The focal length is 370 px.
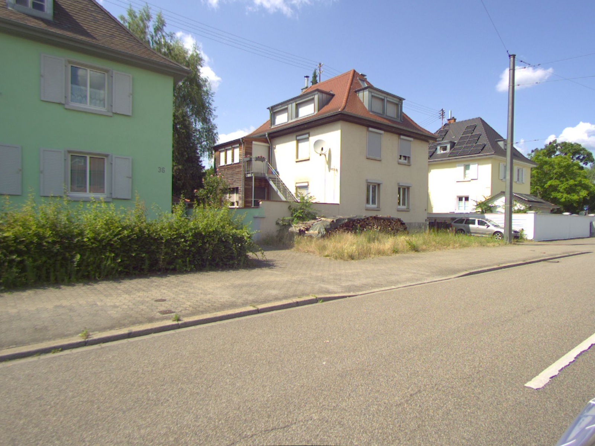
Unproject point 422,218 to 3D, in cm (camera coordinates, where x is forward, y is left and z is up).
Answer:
(2603, -887, 30)

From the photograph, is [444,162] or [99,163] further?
[444,162]

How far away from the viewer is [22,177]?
11851 millimetres

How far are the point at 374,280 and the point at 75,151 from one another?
35.7ft

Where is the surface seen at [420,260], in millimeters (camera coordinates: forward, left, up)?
(12437, -4185, -1227)

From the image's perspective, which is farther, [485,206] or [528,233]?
[485,206]

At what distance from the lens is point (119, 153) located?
13633 millimetres

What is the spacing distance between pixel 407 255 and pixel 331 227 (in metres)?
3.82

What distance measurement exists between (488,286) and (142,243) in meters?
8.09

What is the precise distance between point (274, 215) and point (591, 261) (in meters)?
13.0

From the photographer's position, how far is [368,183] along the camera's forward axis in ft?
76.3

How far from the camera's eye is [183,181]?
93.4 ft

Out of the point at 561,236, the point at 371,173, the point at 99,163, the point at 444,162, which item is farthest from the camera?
the point at 444,162

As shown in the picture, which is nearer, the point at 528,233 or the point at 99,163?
the point at 99,163

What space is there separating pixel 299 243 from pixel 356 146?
8741 millimetres

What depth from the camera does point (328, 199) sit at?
21.6m

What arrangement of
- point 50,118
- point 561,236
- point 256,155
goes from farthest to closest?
point 561,236 → point 256,155 → point 50,118

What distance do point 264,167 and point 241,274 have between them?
17837 mm

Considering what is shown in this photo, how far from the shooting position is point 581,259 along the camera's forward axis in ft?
47.8

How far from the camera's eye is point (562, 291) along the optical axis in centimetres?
782

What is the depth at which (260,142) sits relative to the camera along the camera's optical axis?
25677 millimetres

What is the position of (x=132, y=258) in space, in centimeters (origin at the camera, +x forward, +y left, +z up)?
(864, 381, -80)

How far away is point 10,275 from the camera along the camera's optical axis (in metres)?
7.01
